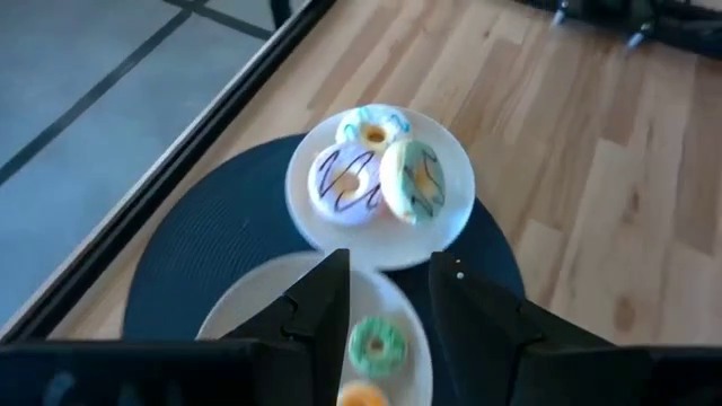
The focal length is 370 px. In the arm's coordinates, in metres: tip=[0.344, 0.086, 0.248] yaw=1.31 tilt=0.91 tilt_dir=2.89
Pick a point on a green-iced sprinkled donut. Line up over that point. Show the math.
Green-iced sprinkled donut: pixel (377, 345)
Spot straight below the gripper: (381, 372)
Offset right in the picture ~ -0.003 m
Offset up in the picture ~ 0.021 m
Picture right, in the arm's axes = (cos(yaw), sin(yaw)) = (cos(1.31), sin(1.31)) = (0.258, 0.966)
Picture up, in the arm's axes = (-sin(yaw), cos(yaw)) = (-0.966, 0.258)
Move = offset right * picture right + offset up * picture up = -0.003 * (0.258, 0.966) + 0.021 * (-0.966, 0.258) = (-0.021, 0.003) m
New position = tip + move = (0.344, 0.086) + (-0.021, 0.003) = (0.323, 0.089) m
Distance to move = sqrt((-0.021)**2 + 0.003**2) = 0.021 m
Lined up before the move (within 0.02 m)? 0.021 >= 0.02, so no
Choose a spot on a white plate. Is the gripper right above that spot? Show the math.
White plate: pixel (379, 299)
Spot straight below the gripper: (381, 372)
Offset right in the picture ~ 0.001 m
Offset up in the picture ~ 0.060 m
Picture right, in the arm's axes = (cos(yaw), sin(yaw)) = (cos(1.31), sin(1.31)) = (0.258, 0.966)
Picture up, in the arm's axes = (-sin(yaw), cos(yaw)) = (-0.966, 0.258)
Move = offset right * picture right + offset up * picture up = 0.001 * (0.258, 0.966) + 0.060 * (-0.966, 0.258) = (-0.058, 0.016) m
New position = tip + move = (0.344, 0.086) + (-0.058, 0.016) = (0.286, 0.102) m
Distance to move = sqrt((-0.058)**2 + 0.016**2) = 0.060 m
Lined up (within 0.02 m)? 0.060 >= 0.02, so no
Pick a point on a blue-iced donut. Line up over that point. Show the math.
Blue-iced donut: pixel (375, 124)
Spot straight below the gripper: (381, 372)
Offset right in the picture ~ -0.001 m
Offset up in the picture ~ 0.237 m
Picture right, in the arm's axes = (cos(yaw), sin(yaw)) = (cos(1.31), sin(1.31)) = (0.258, 0.966)
Picture up, in the arm's axes = (-sin(yaw), cos(yaw)) = (-0.966, 0.258)
Move = offset right * picture right + offset up * picture up = -0.001 * (0.258, 0.966) + 0.237 * (-0.966, 0.258) = (-0.229, 0.060) m
New position = tip + move = (0.344, 0.086) + (-0.229, 0.060) = (0.115, 0.146) m
Distance to move = sqrt((-0.229)**2 + 0.060**2) = 0.237 m
Lined up before the move (within 0.02 m)? 0.237 >= 0.02, so no
